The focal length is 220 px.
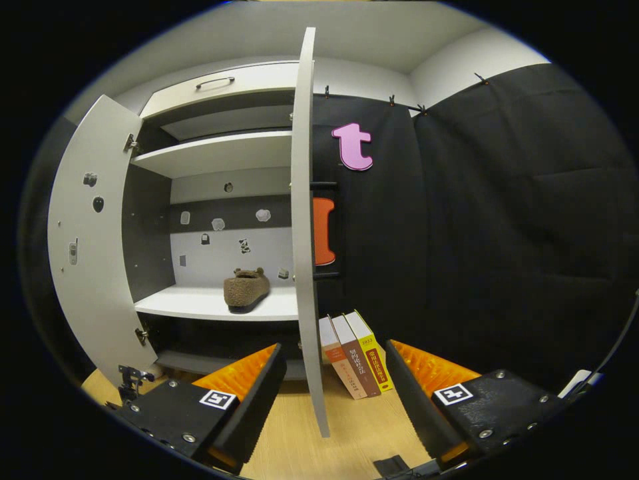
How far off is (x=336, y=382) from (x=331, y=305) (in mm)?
393

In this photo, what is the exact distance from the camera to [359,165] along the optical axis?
89.4 cm

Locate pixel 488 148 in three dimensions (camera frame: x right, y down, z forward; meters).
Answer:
(0.717, -0.458, 0.610)

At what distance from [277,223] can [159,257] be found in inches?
18.40

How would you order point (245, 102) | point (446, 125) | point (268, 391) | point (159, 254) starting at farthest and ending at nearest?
point (446, 125), point (159, 254), point (245, 102), point (268, 391)

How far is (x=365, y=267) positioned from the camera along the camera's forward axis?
35.15 inches

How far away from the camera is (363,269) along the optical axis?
892 millimetres

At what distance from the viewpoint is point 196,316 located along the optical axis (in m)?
0.42

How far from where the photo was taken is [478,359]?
2.007ft

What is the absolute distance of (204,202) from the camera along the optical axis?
70.3 centimetres

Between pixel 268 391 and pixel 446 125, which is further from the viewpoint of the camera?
pixel 446 125

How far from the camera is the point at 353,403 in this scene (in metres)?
0.43

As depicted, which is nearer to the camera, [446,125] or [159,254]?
[159,254]

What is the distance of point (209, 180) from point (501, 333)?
1.36 meters

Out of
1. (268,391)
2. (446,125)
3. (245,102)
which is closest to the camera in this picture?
(268,391)

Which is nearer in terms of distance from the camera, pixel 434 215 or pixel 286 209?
pixel 286 209

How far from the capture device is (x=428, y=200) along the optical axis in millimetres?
946

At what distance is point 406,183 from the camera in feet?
3.05

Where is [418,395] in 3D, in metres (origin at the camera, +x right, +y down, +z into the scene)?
(0.045, 0.084, 0.066)

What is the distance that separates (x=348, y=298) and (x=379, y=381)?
46.5cm

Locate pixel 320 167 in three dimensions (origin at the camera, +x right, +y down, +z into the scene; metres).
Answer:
(0.001, -0.361, 0.879)

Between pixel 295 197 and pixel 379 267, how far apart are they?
2.628 feet

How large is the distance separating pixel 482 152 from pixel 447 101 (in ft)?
1.46
